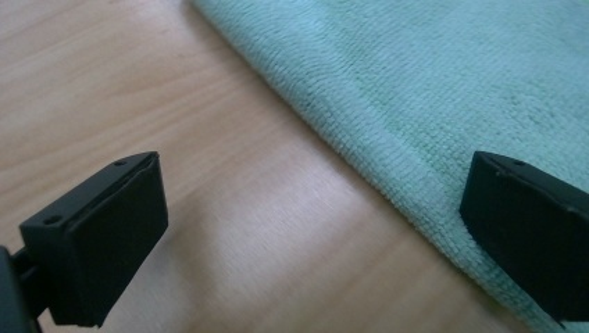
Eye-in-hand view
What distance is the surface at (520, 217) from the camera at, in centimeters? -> Roughly 6.7cm.
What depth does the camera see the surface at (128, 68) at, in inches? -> Roughly 5.2in.
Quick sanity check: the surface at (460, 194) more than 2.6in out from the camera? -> Yes.
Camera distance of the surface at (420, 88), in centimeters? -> Roughly 10.2cm.
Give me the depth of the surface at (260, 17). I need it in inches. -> Roughly 4.1in.
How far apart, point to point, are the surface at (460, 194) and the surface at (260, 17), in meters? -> Roughly 0.086m.
